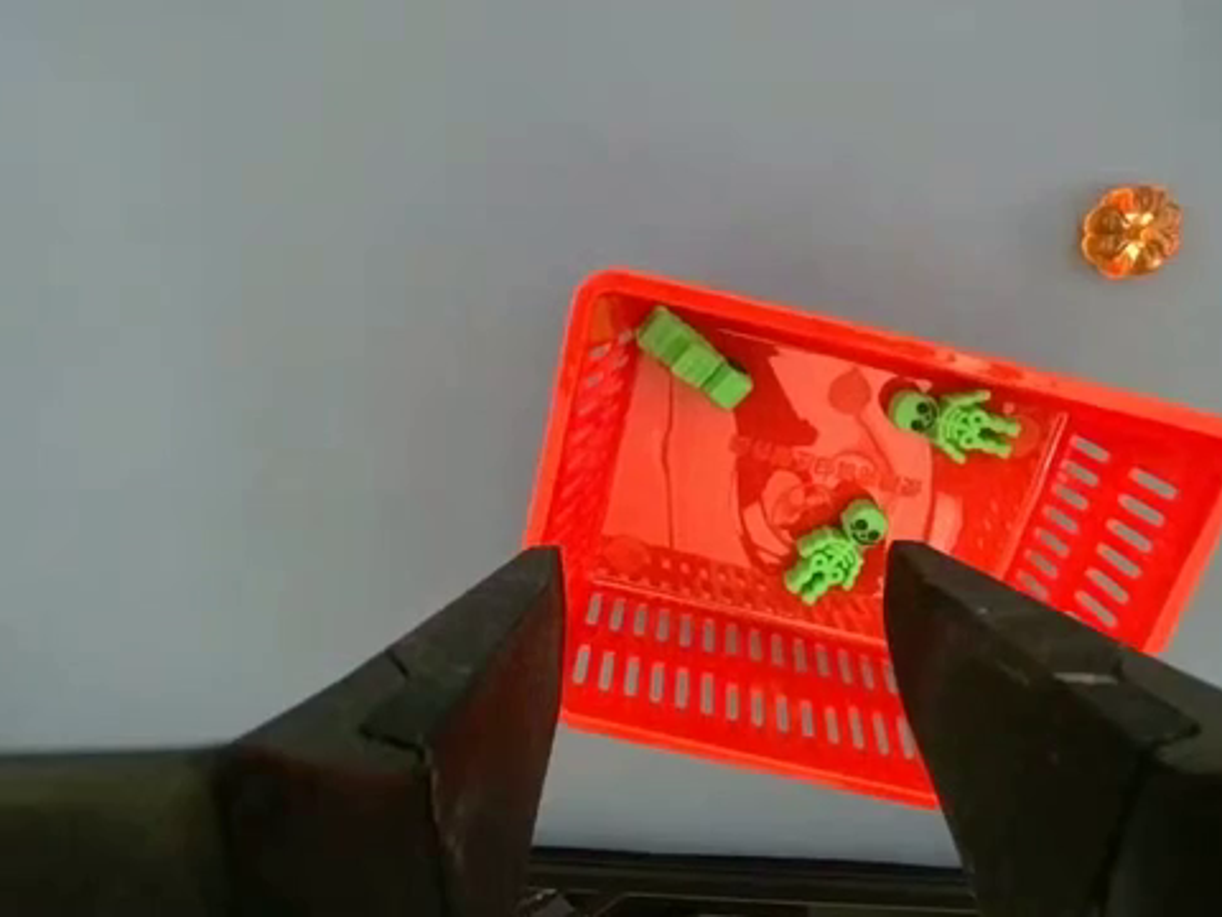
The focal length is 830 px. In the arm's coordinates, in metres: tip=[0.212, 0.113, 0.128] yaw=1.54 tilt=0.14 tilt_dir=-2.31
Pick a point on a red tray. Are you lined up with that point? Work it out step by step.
Red tray: at (627, 513)
Going straight down, the gripper lands at: (731, 409)
Offset right in the image ~ -0.030 m
Offset up in the image ~ -0.034 m
Image right, in the arm's axes = (cos(yaw), sin(yaw)) = (cos(1.54), sin(1.54)) = (0.031, 1.000)
Image up, in the arm's axes = (-sin(yaw), cos(yaw)) = (-1.000, 0.031)
Move = offset right * image right + offset up * image up = -0.030 * (0.031, 1.000) + (-0.034) * (-1.000, 0.031) = (0.033, -0.031) m
New position = tip + move = (0.212, 0.113) + (0.033, -0.031) = (0.245, 0.082) m
Length of the move = sqrt(0.033**2 + (-0.031)**2) = 0.045 m
Lined up (within 0.02 m)? 0.045 >= 0.02, so no
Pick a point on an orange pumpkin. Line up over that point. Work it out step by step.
Orange pumpkin: at (1131, 233)
Going straight down, the gripper lands at: (731, 409)
Offset right in the image ~ 0.100 m
Offset up in the image ~ 0.047 m
Image right, in the arm's axes = (cos(yaw), sin(yaw)) = (cos(1.54), sin(1.54)) = (0.031, 1.000)
Image up, in the arm's axes = (-sin(yaw), cos(yaw)) = (-1.000, 0.031)
Move = offset right * image right + offset up * image up = 0.100 * (0.031, 1.000) + 0.047 * (-1.000, 0.031) = (-0.044, 0.101) m
New position = tip + move = (0.212, 0.113) + (-0.044, 0.101) = (0.168, 0.214) m
Length of the move = sqrt((-0.044)**2 + 0.101**2) = 0.110 m
Lined up already (within 0.02 m)? 0.110 >= 0.02, so no
